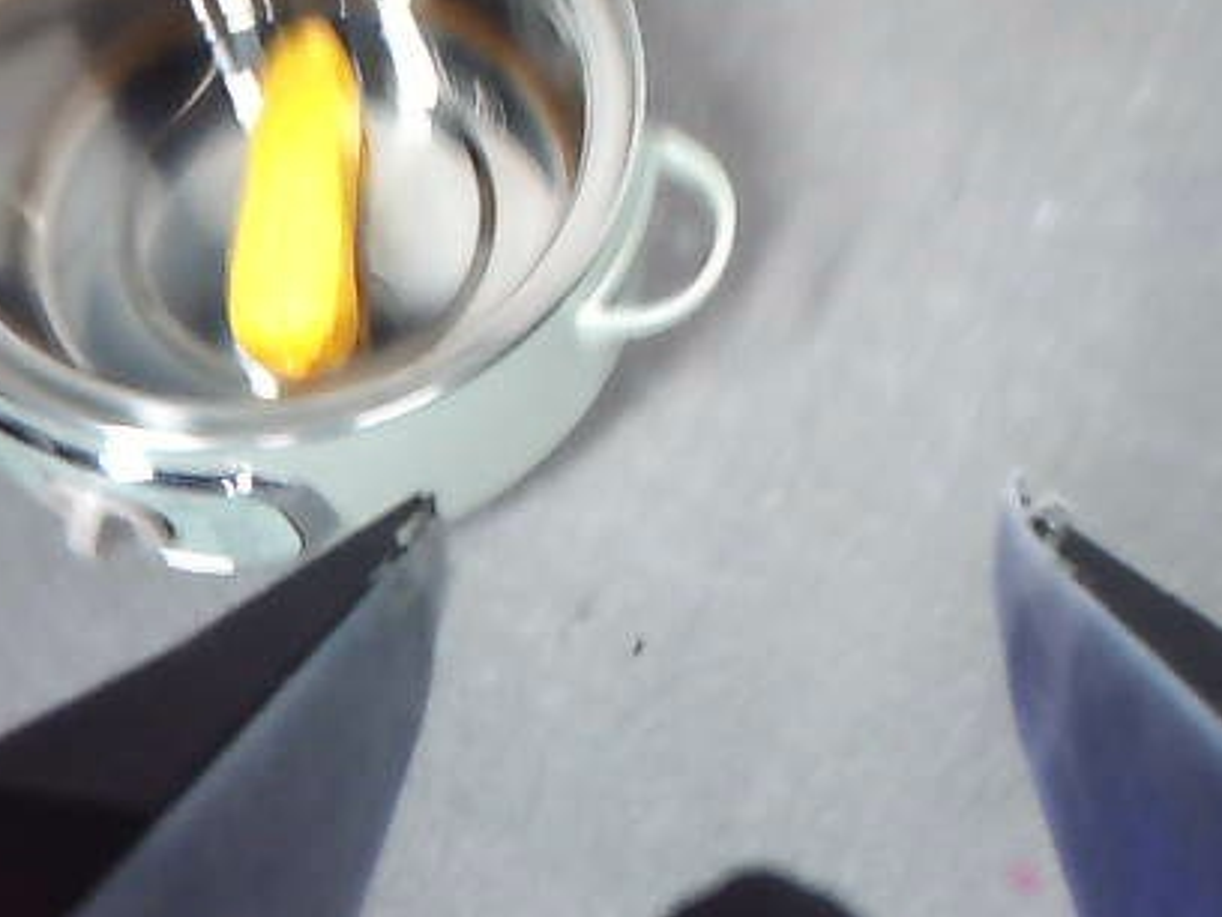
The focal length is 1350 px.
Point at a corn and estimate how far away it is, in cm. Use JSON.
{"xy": [304, 202], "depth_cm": 46.5}
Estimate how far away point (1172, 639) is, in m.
0.10
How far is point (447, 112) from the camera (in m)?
0.52
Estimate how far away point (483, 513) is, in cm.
50.8
